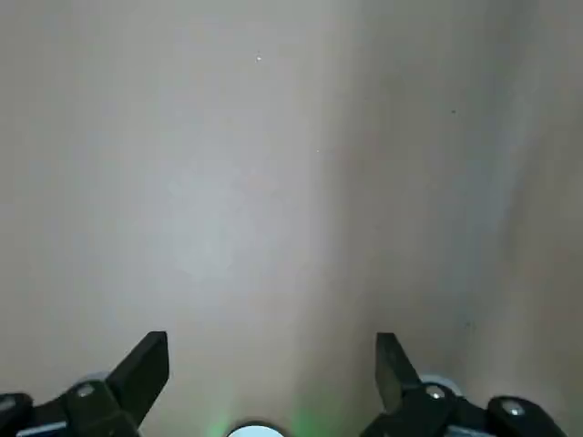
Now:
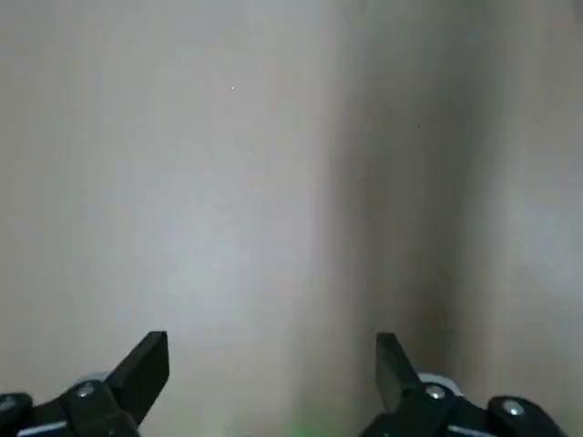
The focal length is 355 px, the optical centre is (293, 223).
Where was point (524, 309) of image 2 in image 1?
[531, 312]
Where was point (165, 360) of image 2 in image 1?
on the gripper
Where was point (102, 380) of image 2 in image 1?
on the gripper
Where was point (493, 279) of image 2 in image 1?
[503, 280]
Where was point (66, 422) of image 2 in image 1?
on the gripper
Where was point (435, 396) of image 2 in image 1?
on the gripper
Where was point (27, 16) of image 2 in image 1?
out of view
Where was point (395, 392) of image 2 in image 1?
on the gripper
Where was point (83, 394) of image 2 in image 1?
on the gripper
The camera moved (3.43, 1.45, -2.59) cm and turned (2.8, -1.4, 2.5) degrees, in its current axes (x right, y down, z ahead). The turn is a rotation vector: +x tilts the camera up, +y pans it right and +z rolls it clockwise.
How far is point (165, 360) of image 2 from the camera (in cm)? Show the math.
Same point in image 1: it moves with the camera, so can't triangulate
Estimated depth ≈ 14.0 cm
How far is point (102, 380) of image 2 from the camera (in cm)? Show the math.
Same point in image 1: it moves with the camera, so can't triangulate
Estimated depth ≈ 10.6 cm
